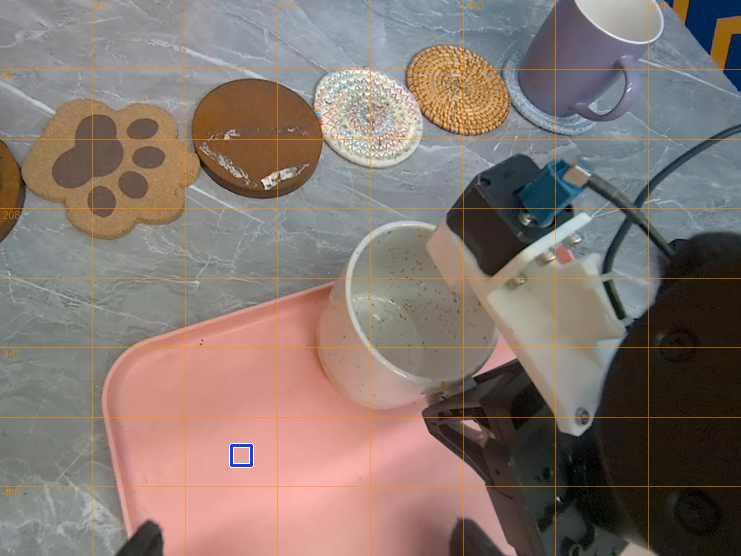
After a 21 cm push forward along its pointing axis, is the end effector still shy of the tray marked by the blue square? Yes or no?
no
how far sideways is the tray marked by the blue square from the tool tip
left 4.1 cm
